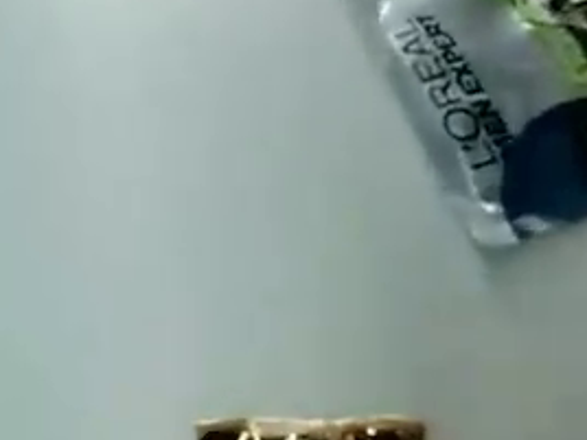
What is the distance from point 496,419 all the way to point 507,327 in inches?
1.06

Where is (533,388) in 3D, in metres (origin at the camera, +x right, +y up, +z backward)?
(0.069, -0.046, -0.115)

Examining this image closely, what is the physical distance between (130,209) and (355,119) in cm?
7.7

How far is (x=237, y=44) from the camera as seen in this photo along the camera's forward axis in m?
0.162

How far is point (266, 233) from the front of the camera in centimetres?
13.6

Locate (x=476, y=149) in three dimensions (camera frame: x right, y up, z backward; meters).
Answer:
(0.057, 0.024, -0.138)

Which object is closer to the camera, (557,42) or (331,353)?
(331,353)

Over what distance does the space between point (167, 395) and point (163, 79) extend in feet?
0.353

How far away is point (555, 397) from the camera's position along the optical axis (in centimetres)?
11.3

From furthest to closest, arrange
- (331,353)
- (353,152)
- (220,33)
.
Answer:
(220,33)
(353,152)
(331,353)

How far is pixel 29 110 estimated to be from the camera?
6.40 inches

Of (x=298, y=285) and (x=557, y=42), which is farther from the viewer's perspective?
(x=557, y=42)

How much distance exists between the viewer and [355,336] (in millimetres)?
124

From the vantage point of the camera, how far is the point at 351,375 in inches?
4.72

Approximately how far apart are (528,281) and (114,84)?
15.7 centimetres

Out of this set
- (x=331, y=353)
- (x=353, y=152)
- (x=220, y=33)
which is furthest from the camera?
(x=220, y=33)

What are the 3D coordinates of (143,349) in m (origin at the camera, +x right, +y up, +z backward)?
(-0.044, -0.036, -0.127)

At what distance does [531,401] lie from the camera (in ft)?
0.372

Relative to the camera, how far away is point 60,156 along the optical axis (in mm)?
152

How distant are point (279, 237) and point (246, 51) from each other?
0.073 meters

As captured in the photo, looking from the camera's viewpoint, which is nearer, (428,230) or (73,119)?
(428,230)

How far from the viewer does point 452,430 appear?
0.113 metres

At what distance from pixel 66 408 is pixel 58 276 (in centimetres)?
4.2
